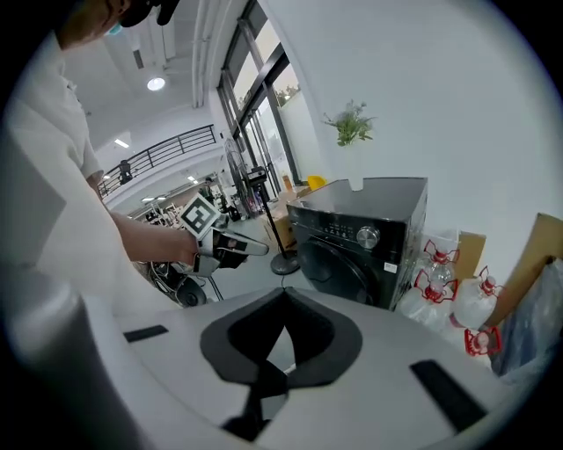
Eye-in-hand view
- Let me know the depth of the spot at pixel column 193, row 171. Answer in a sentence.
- The estimated depth of the spot at pixel column 193, row 171 from the camera is 450.4 centimetres.
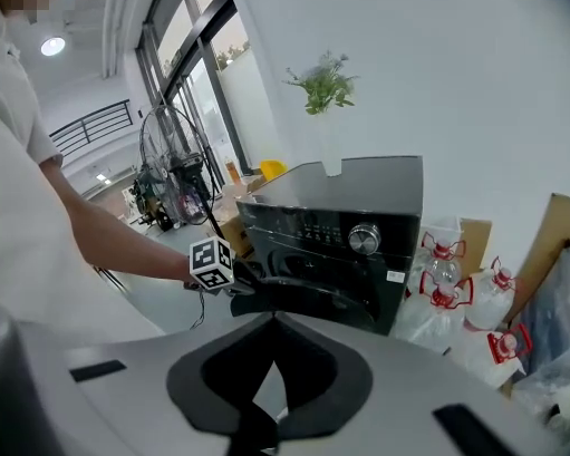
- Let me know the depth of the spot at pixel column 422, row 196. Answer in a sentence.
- The estimated depth of the spot at pixel column 422, row 196 from the camera is 29.1 centimetres.
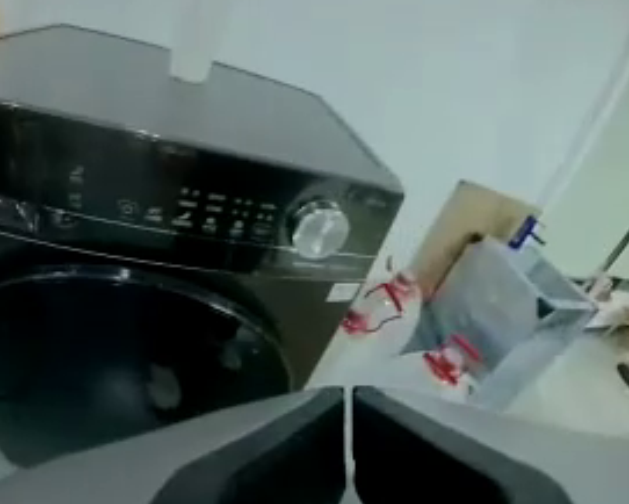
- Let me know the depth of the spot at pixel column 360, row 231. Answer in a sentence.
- The estimated depth of the spot at pixel column 360, row 231 from the camera is 40.6 centimetres.
